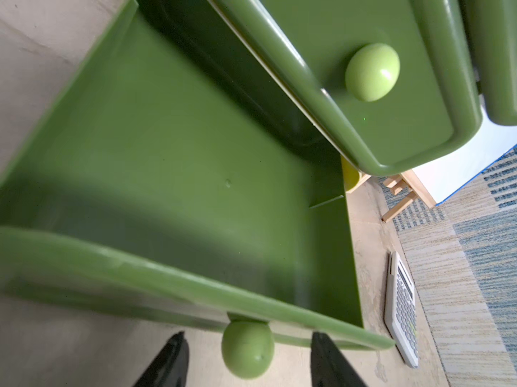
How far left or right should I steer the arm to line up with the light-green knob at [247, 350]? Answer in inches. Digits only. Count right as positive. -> -0.1
